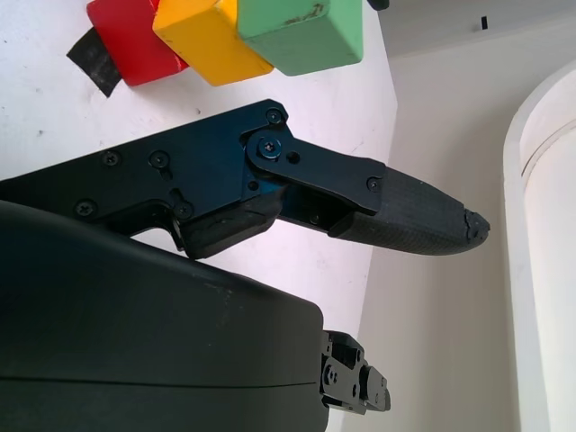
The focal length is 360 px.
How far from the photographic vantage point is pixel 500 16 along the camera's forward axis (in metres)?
1.216

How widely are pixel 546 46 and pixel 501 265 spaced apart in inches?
30.06

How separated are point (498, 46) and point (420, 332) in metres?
0.968

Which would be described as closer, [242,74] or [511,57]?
[242,74]

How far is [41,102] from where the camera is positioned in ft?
0.592

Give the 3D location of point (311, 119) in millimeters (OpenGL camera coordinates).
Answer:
(22, 131, -474)

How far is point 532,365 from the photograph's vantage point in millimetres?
594

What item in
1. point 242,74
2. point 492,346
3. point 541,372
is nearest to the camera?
point 242,74

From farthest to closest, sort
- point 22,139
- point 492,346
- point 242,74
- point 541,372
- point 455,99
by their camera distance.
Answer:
1. point 455,99
2. point 492,346
3. point 541,372
4. point 242,74
5. point 22,139

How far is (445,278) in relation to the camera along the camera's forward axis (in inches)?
31.31

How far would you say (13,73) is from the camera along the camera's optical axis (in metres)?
0.170

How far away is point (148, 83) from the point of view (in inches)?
9.44

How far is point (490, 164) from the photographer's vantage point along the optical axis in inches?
36.33

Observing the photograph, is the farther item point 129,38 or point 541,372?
point 541,372

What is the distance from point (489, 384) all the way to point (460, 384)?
0.051 metres

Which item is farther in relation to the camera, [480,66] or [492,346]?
[480,66]

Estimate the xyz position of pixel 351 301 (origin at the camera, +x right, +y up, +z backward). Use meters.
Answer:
(0.100, -0.151, -0.629)

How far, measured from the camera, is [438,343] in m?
0.731

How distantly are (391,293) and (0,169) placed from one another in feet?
2.487

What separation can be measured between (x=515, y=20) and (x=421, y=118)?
53.1 centimetres

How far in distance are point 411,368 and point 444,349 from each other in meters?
0.077

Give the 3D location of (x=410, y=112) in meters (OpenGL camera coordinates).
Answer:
(0.353, 0.318, -1.080)

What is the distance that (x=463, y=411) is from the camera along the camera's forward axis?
2.169ft
